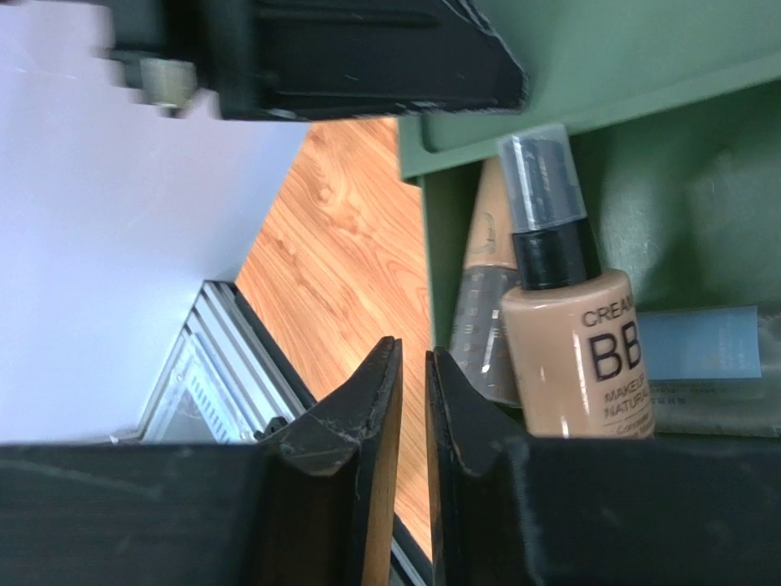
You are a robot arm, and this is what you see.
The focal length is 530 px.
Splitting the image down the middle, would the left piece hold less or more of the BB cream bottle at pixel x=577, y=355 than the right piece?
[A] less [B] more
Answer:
[A] less
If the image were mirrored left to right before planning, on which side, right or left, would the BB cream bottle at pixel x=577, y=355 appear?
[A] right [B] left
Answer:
[B] left
